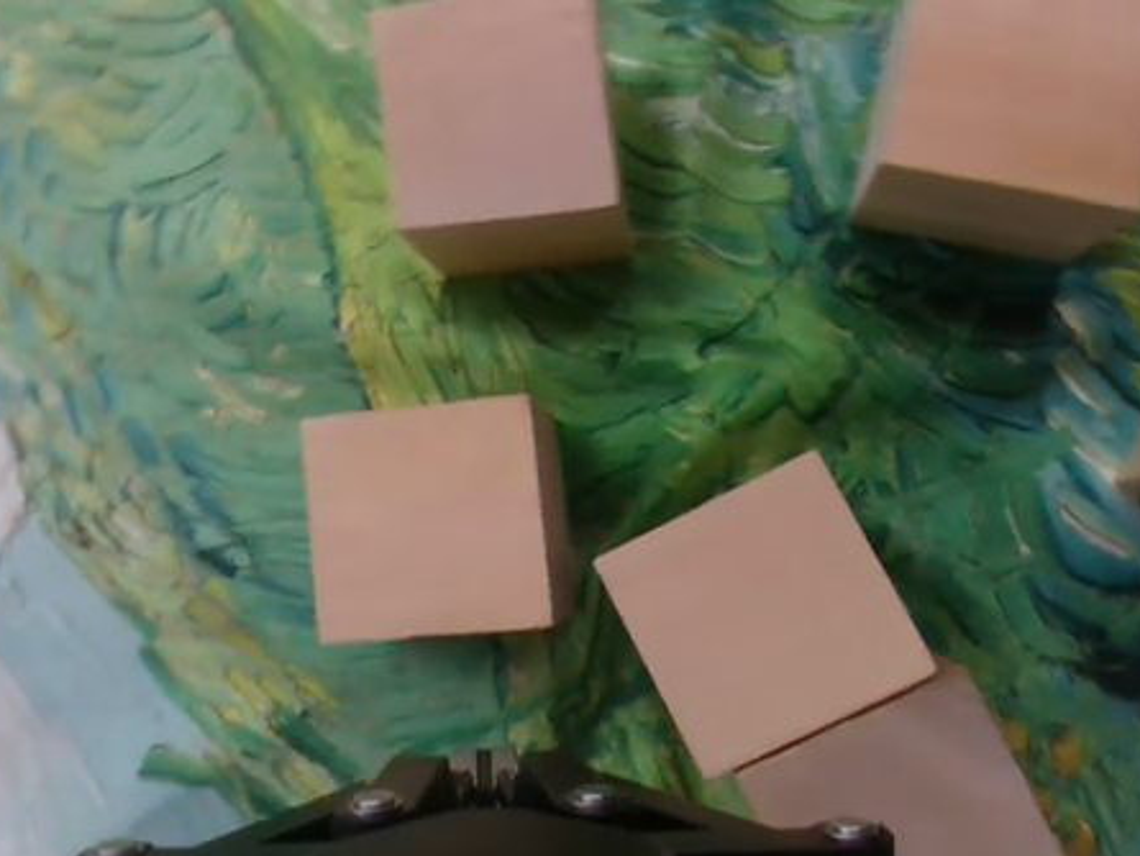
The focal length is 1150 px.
1. The block at pixel (780, 642): how wide?
Options: 12.4 cm | 1.3 cm | 2.8 cm | 5.9 cm
5.9 cm
